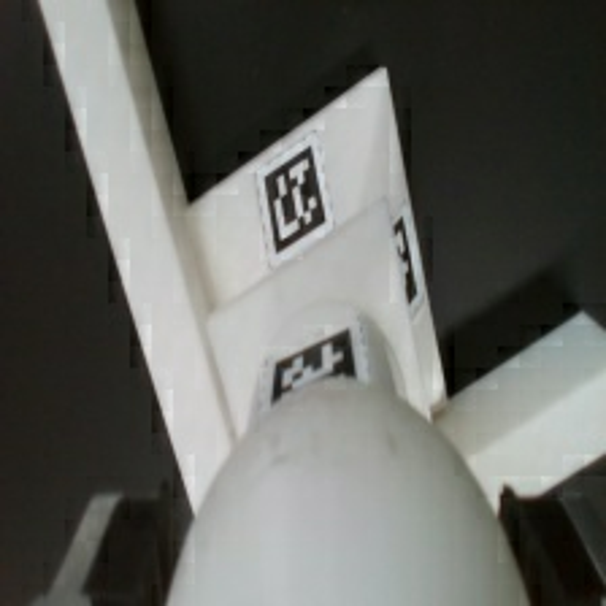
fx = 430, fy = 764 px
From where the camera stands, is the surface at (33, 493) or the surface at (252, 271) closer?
That's the surface at (252, 271).
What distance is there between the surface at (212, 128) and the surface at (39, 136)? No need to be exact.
About 7 centimeters apart.
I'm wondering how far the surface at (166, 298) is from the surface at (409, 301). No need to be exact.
About 10 centimeters, straight-line.
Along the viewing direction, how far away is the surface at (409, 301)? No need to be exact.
About 18 centimeters.
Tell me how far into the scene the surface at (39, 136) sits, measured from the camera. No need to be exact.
Around 17 centimeters.
